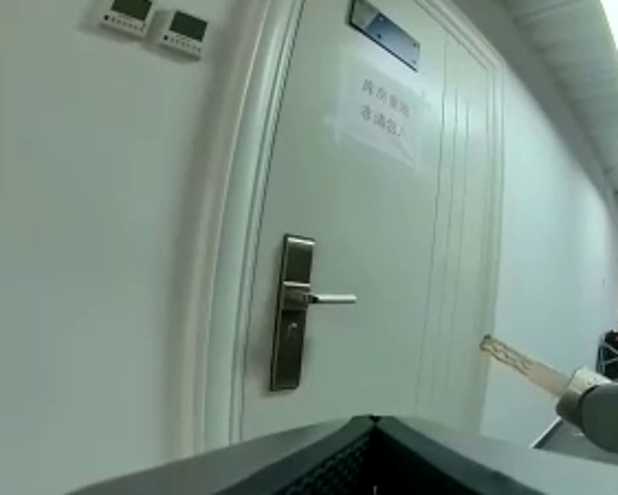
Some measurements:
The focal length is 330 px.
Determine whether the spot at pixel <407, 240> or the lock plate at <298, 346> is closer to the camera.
The lock plate at <298, 346>.

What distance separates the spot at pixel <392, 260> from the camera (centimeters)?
84.2 cm.

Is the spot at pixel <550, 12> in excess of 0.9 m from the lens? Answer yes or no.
Yes.

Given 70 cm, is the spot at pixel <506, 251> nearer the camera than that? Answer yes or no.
No.

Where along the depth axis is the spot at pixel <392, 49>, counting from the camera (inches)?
33.1 in.

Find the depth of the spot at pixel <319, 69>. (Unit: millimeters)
717 mm.

